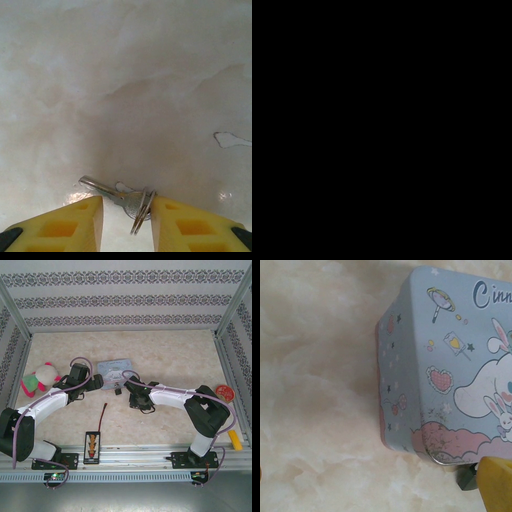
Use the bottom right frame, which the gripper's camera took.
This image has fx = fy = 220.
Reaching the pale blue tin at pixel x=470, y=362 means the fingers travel 2.6 inches right, 0.9 inches up and 2.6 inches forward.
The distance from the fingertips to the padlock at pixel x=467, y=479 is 5.5 inches.
